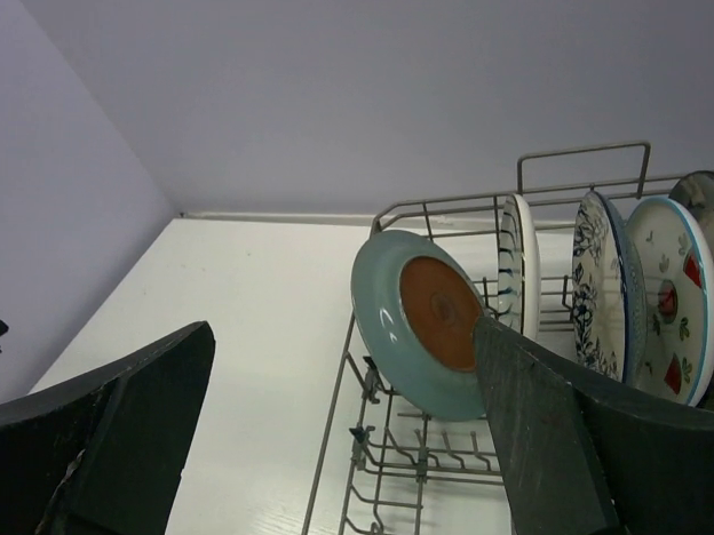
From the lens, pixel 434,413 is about 403 mm away.
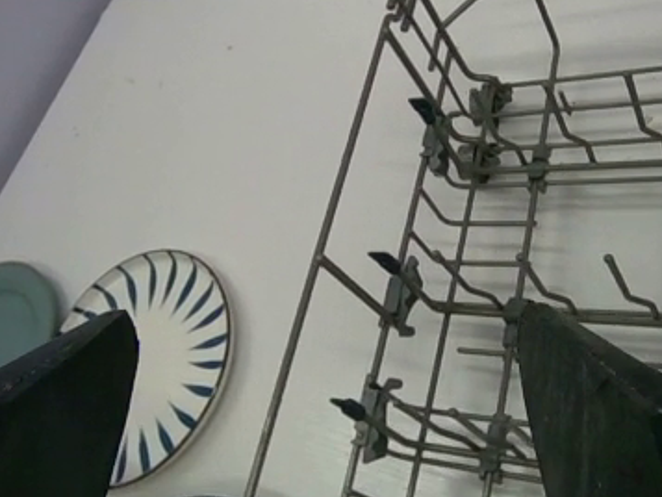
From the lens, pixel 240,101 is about 713 mm away.
